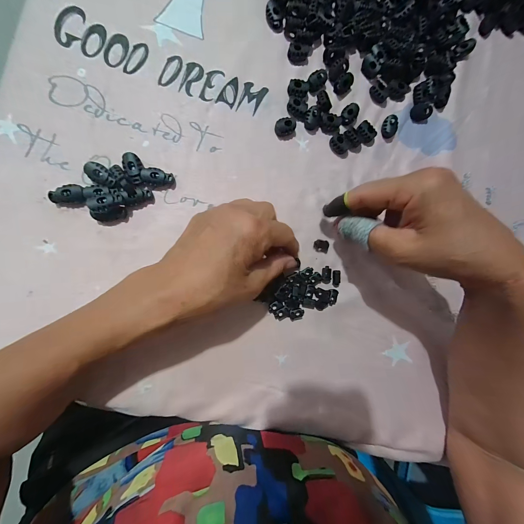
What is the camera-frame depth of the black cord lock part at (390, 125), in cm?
26.3
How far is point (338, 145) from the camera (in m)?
0.25
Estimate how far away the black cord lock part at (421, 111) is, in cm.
26.9
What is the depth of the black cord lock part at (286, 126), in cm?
24.5
